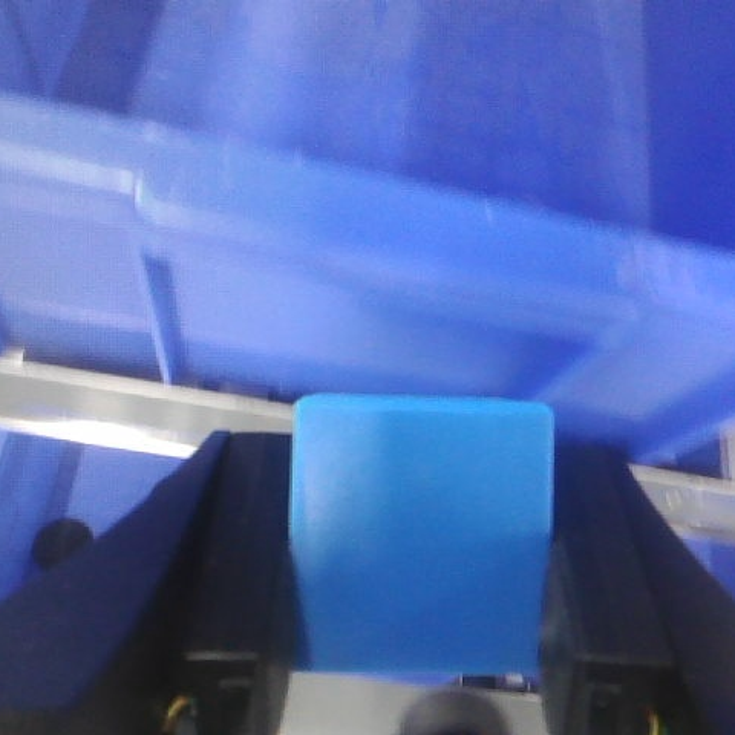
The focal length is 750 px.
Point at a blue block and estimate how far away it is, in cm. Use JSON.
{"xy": [421, 496], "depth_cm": 9.8}
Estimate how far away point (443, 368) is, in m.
0.262
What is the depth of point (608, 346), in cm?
21.7
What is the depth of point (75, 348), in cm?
31.2
